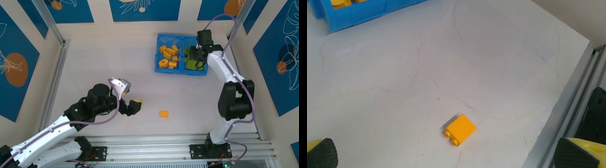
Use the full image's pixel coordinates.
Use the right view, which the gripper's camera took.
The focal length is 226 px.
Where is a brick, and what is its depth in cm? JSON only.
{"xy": [460, 130], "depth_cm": 33.6}
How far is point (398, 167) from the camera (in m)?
0.30
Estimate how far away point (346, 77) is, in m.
0.36
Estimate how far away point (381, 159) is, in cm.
29.8
